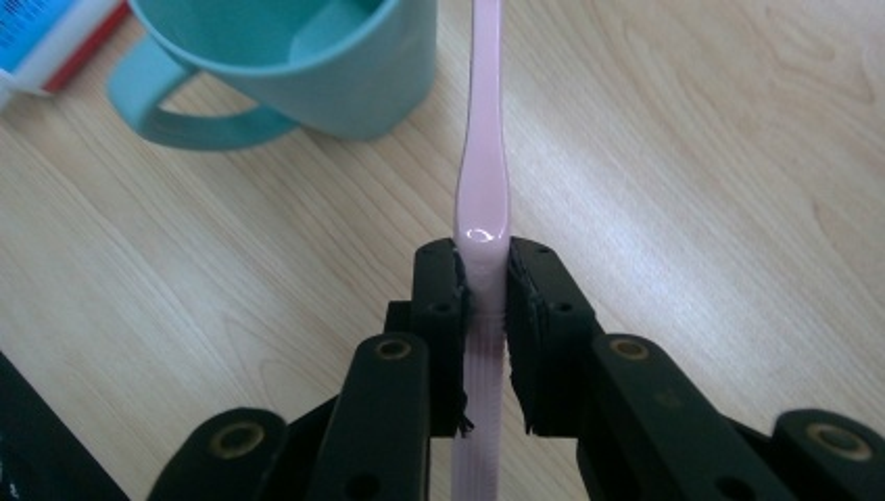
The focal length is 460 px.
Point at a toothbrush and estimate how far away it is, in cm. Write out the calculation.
Position in the image: (483, 184)
Edges: (457, 250), (507, 250)
Size in the image = 507 − 457 = 50 px
True size ≈ 1.1 cm
Depth = focal length × true size / size in the image = 460 × 1.1 / 50 = 10.1 cm
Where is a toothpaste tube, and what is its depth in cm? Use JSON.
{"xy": [53, 30], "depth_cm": 20.4}
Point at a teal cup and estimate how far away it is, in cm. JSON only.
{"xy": [330, 59], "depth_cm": 11.5}
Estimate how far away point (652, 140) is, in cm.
20.7
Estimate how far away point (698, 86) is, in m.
0.206
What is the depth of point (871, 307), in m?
0.199
